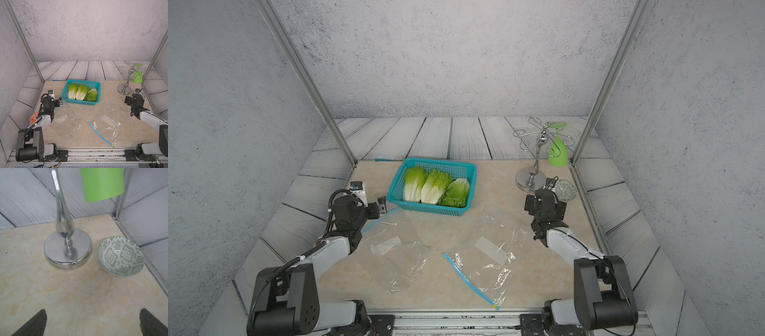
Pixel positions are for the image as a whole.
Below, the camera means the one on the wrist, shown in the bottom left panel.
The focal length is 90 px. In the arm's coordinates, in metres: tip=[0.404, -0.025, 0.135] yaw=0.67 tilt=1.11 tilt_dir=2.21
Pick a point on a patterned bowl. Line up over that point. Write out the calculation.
Patterned bowl: pixel (121, 256)
Spot straight below the gripper: (90, 322)
Error right in the image ≈ 0.075 m
Error up in the image ≈ 0.133 m
Image right, in the arm's axes = (cos(yaw), sin(yaw)) = (cos(0.67), sin(0.67)) = (0.784, 0.621)
Image up, in the arm's axes = (-sin(yaw), cos(yaw)) = (-0.621, 0.784)
Move = error right × image right + error up × image up = 0.075 × (0.784, 0.621) + 0.133 × (-0.621, 0.784) = (-0.024, 0.151) m
New position = tip + move = (0.404, -0.025) + (-0.024, 0.151) = (0.380, 0.126) m
Length of the move = √((-0.024)² + 0.151²) = 0.153 m
Lined up to begin with (within 0.02 m)? 0.153 ≥ 0.02, so no
